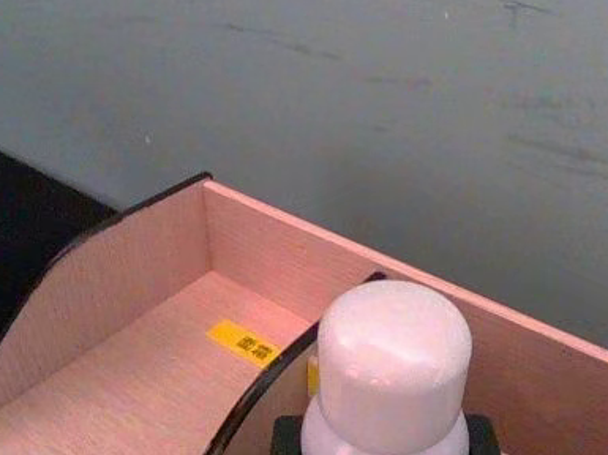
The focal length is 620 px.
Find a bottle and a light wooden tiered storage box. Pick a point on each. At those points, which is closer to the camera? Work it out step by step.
Bottle: at (382, 432), depth ≈ 13.4 cm
Light wooden tiered storage box: at (106, 389), depth ≈ 26.4 cm
Comparison: 13.4 < 26.4
Closer to the camera: bottle
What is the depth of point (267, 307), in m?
0.31
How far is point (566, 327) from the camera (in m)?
0.34
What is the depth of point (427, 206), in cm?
35.0
